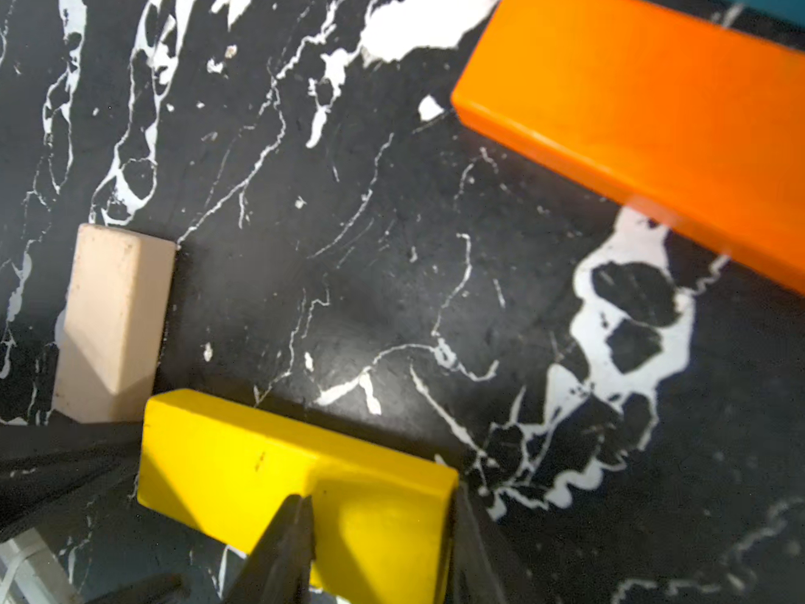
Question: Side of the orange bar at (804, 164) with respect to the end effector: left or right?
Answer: right

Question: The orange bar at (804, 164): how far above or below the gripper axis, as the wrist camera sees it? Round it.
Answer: Just 3 in up.

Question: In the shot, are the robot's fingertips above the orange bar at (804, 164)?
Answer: No.

